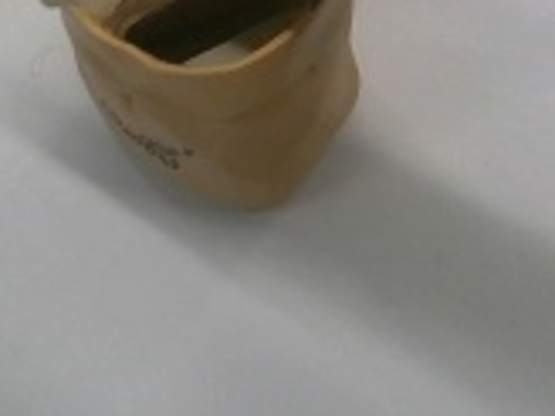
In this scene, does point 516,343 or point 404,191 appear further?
point 404,191

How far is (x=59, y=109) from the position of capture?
0.254 metres

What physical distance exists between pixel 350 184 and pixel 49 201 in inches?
3.88

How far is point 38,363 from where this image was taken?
0.715ft

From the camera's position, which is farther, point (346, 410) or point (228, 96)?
point (346, 410)

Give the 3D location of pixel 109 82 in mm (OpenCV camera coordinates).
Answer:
(-44, -33, 188)

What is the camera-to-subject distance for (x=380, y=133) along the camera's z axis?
237 mm

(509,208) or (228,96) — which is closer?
(228,96)

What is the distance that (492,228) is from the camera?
221 mm

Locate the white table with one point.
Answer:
(505, 394)

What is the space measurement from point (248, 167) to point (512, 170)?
8.1cm

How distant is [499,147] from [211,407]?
114 millimetres

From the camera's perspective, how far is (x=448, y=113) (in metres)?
0.237

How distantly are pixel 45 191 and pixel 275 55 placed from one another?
0.375ft

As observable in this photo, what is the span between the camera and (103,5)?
17.3 centimetres

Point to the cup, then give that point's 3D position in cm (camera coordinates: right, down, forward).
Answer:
(221, 79), at (-1.3, -2.9, 16.2)

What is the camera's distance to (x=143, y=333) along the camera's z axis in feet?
0.717

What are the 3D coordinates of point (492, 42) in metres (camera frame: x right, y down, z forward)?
(0.069, -0.054, 0.246)

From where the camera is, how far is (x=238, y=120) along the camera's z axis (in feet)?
0.586
